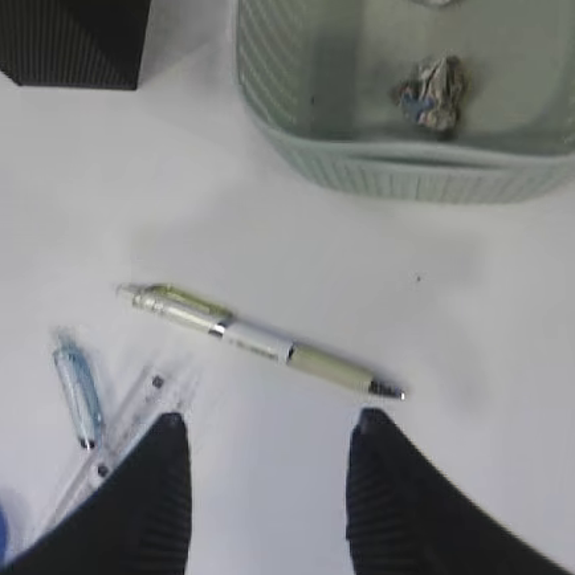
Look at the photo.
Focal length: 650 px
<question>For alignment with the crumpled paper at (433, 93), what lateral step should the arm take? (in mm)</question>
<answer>85 millimetres to the right.</answer>
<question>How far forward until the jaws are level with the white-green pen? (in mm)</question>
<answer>167 millimetres.</answer>
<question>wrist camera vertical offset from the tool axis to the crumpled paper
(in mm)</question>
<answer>31 millimetres up.</answer>
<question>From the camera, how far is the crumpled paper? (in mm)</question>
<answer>308 millimetres.</answer>
